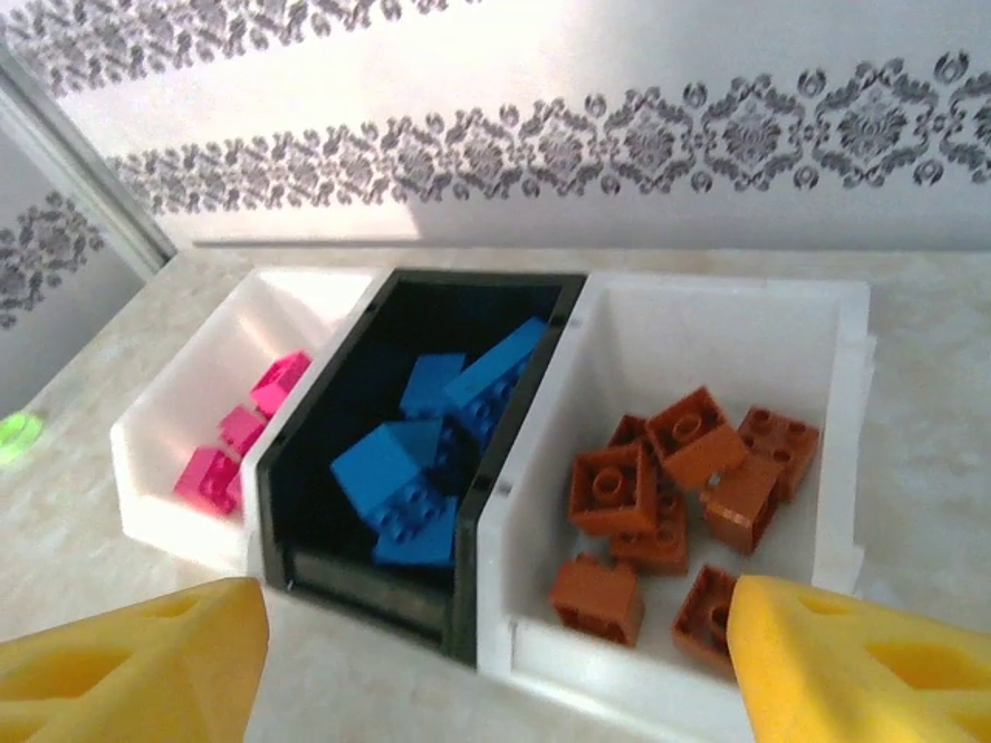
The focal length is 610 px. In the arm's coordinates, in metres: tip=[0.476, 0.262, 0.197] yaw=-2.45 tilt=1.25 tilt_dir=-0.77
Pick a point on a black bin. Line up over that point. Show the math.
Black bin: at (367, 581)
Where the gripper would land: below the image
Gap right in the image ≈ -0.104 m
Gap up in the image ≈ 0.085 m
Image right, in the arm's axes = (cos(yaw), sin(yaw)) = (cos(-2.45), sin(-2.45)) = (-0.770, -0.638)
Image up, in the arm's axes = (-sin(yaw), cos(yaw)) = (0.638, -0.770)
Move = gap right × image right + gap up × image up = -0.104 × (-0.770, -0.638) + 0.085 × (0.638, -0.770) = (0.134, 0.001) m
Goal = tip + move = (0.476, 0.262) + (0.134, 0.001) = (0.610, 0.263) m
Distance to move = √(0.134² + 0.001²) = 0.134 m
Lined up before the move (within 0.02 m)? 0.134 ≥ 0.02, so no
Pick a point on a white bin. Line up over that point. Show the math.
White bin: at (155, 496)
Where the gripper would land: below the image
Gap right in the image ≈ -0.255 m
Gap up in the image ≈ 0.162 m
Image right, in the arm's axes = (cos(yaw), sin(yaw)) = (cos(-2.45), sin(-2.45)) = (-0.770, -0.638)
Image up, in the arm's axes = (-sin(yaw), cos(yaw)) = (0.638, -0.770)
Move = gap right × image right + gap up × image up = -0.255 × (-0.770, -0.638) + 0.162 × (0.638, -0.770) = (0.300, 0.038) m
Goal = tip + move = (0.476, 0.262) + (0.300, 0.038) = (0.776, 0.300) m
Distance to move = √(0.300² + 0.038²) = 0.302 m
Lined up before the move (within 0.02 m)? 0.302 ≥ 0.02, so no
